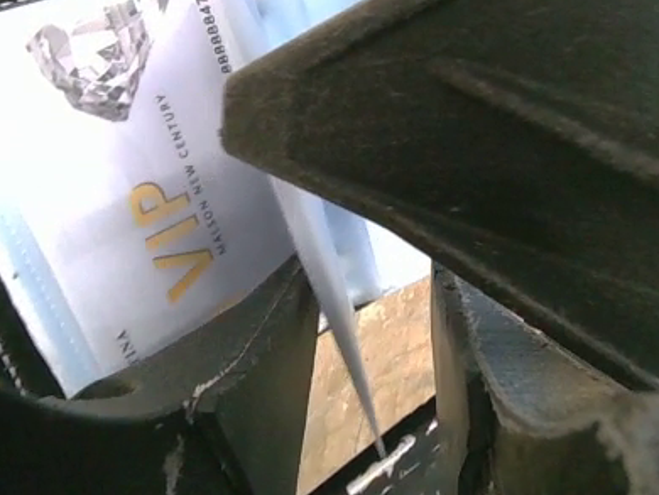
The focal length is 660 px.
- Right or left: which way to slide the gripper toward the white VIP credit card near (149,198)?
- Left
